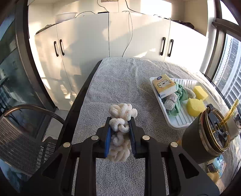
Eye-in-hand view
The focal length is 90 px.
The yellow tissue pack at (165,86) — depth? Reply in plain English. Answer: Somewhere near 23 centimetres.
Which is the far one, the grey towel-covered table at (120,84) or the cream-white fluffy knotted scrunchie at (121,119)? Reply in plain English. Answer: The grey towel-covered table.
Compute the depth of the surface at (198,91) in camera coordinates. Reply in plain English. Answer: It's roughly 26 centimetres from the lens.
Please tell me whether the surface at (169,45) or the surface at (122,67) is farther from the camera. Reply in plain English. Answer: The surface at (169,45) is more distant.
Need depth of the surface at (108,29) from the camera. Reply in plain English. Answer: 46 centimetres.
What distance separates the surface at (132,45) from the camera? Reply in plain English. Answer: It's about 52 centimetres away.
